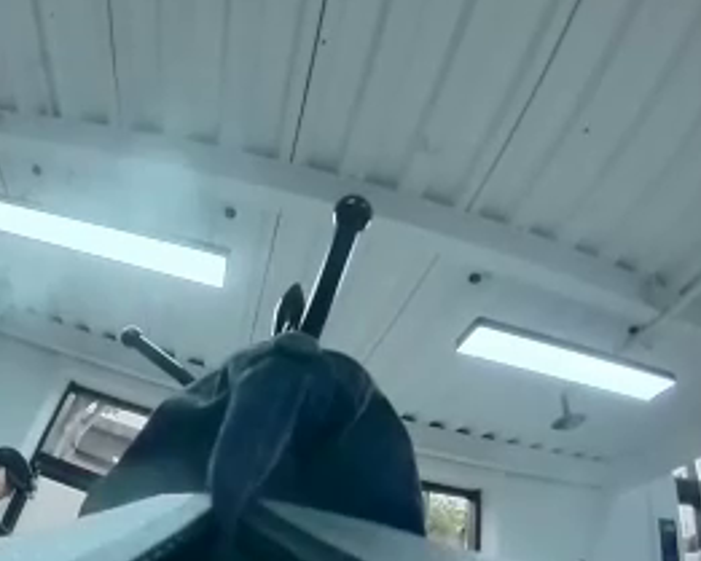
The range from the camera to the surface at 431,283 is 200 centimetres.
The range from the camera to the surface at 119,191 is 168 centimetres.
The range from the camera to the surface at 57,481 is 219 centimetres.
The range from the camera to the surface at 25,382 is 236 centimetres.
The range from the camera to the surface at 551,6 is 112 centimetres.
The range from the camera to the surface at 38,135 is 129 centimetres.
